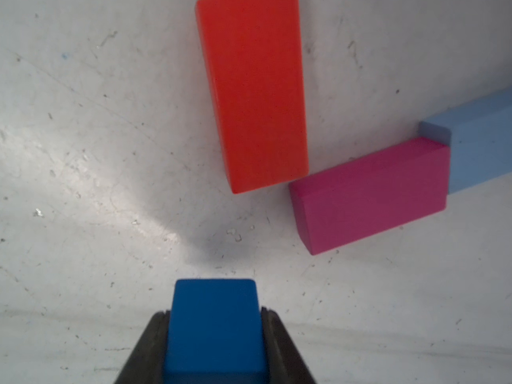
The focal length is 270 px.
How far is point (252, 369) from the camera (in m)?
0.069
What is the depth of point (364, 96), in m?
0.105
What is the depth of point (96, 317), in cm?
13.1
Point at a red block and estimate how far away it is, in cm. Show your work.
Position in the image: (249, 31)
Opposite edges: (212, 95), (302, 78)
Apparent size = sqrt((302 - 212)**2 + (95 - 78)**2) = 92 px
Physical size ~ 2.9 cm
Depth = focal length * physical size / apparent size = 270 * 2.9 / 92 = 8.5 cm
